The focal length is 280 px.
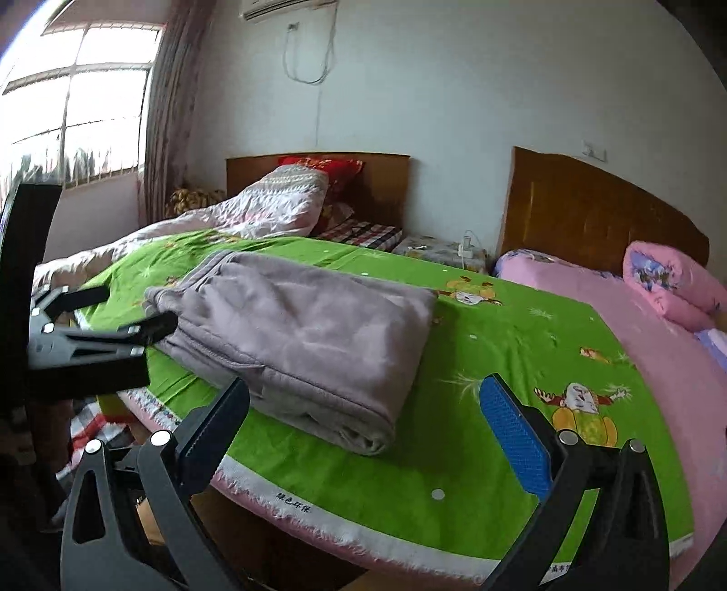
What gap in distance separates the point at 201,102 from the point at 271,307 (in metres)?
2.639

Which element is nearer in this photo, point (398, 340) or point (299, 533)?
point (299, 533)

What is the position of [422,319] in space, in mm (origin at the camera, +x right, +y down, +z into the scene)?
(65, 21, 318)

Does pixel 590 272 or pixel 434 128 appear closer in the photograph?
pixel 590 272

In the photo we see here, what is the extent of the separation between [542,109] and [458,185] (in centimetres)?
73.3

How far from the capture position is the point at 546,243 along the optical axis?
4.067ft

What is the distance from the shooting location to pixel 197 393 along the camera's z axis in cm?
20.9

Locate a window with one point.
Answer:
[77,105]

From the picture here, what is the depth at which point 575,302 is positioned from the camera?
0.497 metres

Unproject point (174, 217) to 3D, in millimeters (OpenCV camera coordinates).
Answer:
(-1408, -615, 1650)

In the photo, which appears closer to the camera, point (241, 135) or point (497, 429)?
point (497, 429)

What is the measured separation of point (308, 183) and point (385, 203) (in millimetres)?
503

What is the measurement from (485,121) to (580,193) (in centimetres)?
66.0

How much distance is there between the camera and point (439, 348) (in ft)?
1.020

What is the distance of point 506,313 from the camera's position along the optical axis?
0.411m

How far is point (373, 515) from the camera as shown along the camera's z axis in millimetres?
138

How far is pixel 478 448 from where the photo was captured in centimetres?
18.8

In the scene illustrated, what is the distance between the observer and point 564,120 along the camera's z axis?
1035 millimetres
